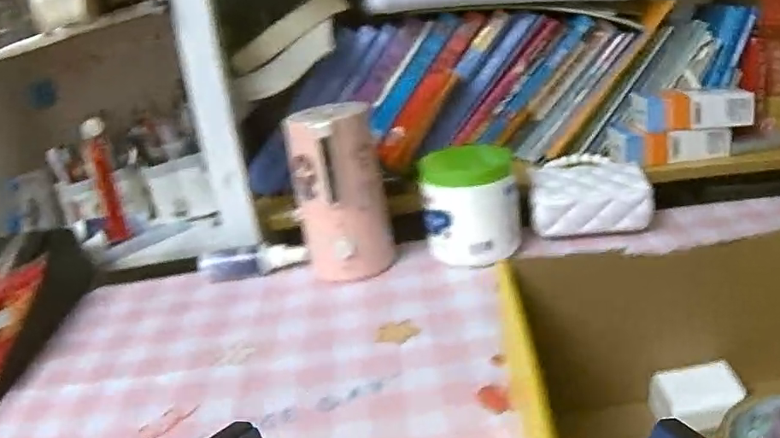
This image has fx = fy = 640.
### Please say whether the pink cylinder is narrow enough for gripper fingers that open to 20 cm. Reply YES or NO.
YES

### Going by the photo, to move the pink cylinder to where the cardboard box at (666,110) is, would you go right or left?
right

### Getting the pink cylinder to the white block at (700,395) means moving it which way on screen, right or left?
right

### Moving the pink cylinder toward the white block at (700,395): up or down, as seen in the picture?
down

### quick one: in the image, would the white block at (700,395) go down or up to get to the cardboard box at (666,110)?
up

